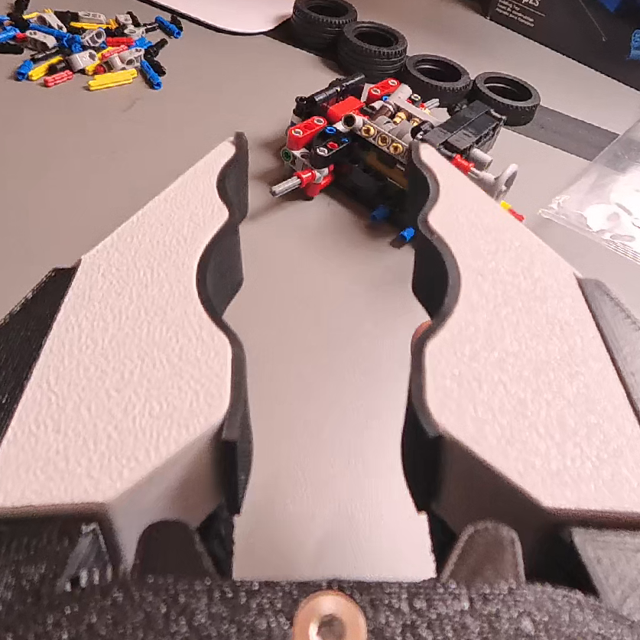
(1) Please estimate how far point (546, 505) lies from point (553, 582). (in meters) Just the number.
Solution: 0.011
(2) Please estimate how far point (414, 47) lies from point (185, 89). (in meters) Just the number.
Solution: 0.178
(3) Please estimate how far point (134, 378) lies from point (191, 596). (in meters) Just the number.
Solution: 0.030
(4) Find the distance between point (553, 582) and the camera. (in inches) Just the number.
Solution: 2.9
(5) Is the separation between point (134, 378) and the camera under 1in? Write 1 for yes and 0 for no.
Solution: 0
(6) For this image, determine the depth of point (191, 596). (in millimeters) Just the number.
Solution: 57
